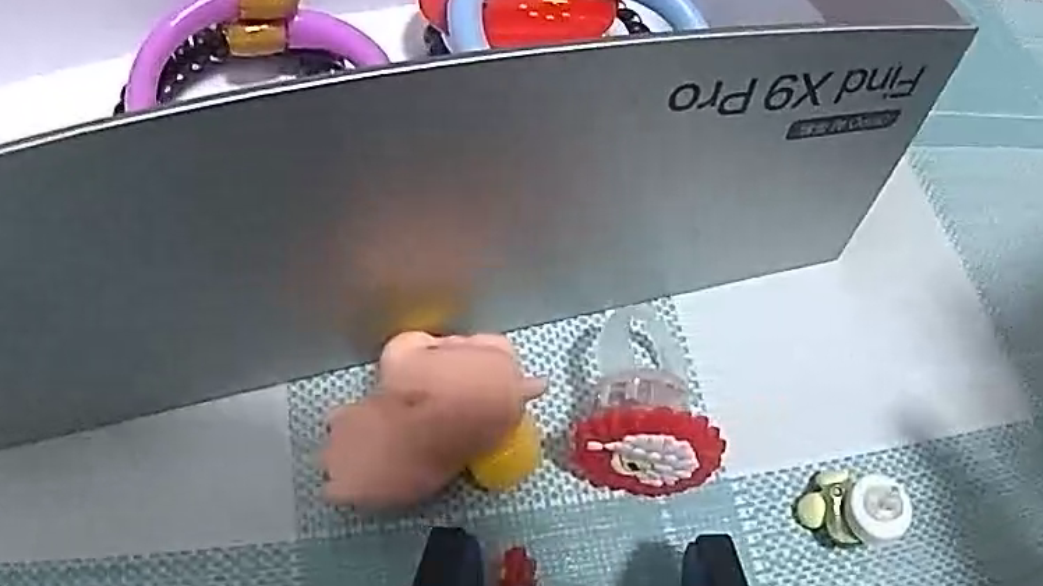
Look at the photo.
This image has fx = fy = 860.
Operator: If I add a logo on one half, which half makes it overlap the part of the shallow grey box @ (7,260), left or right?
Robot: left
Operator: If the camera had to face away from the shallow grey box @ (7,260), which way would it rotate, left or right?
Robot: right
